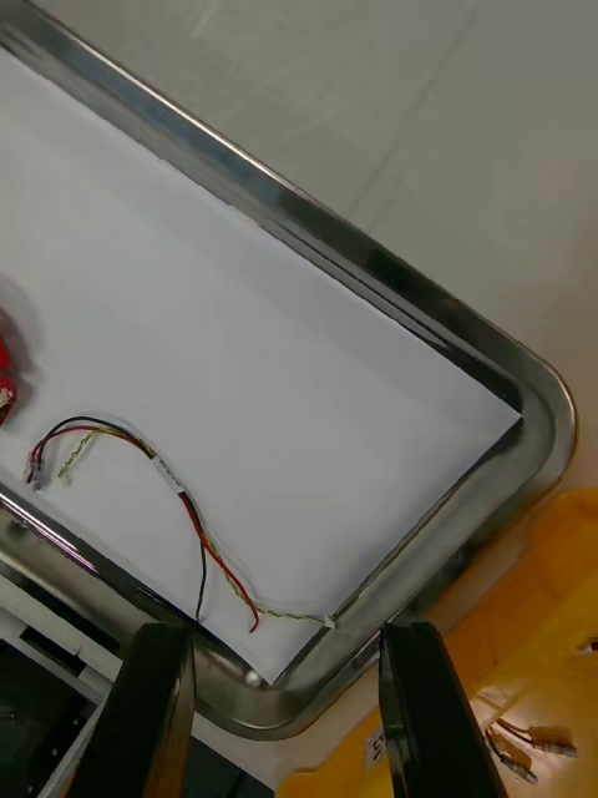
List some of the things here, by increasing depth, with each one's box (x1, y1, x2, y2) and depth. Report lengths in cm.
white paper sheet: [0, 52, 517, 681]; 24.6 cm
small cable connector: [527, 727, 578, 758]; 26.8 cm
small cable connector: [321, 616, 336, 630]; 27.3 cm
small cable connector: [485, 731, 538, 784]; 27.6 cm
metal tray: [0, 0, 576, 739]; 28.0 cm
wire harness: [24, 415, 335, 632]; 28.5 cm
small cable connector: [29, 459, 46, 491]; 28.7 cm

